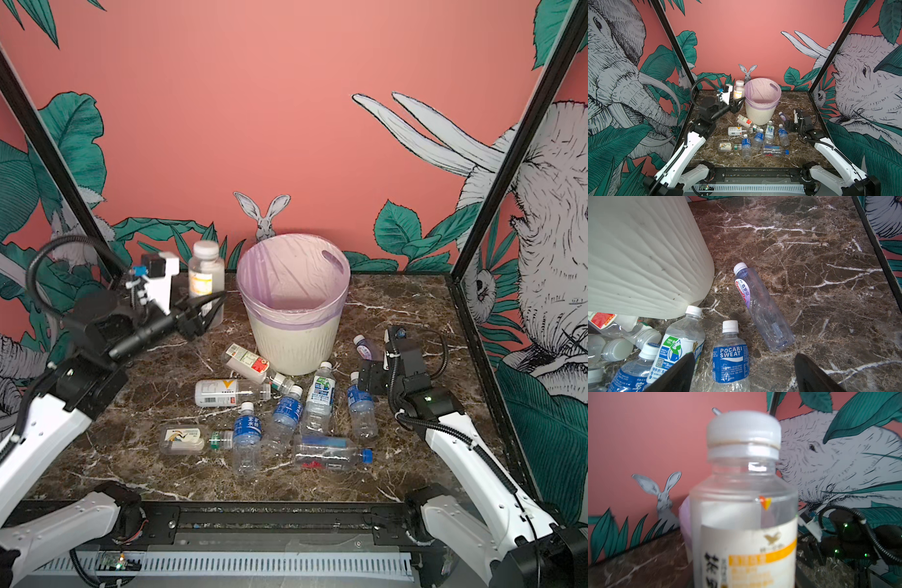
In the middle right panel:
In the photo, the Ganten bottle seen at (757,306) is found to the right of the gripper.
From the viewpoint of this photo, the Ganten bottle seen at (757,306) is 204 mm away.
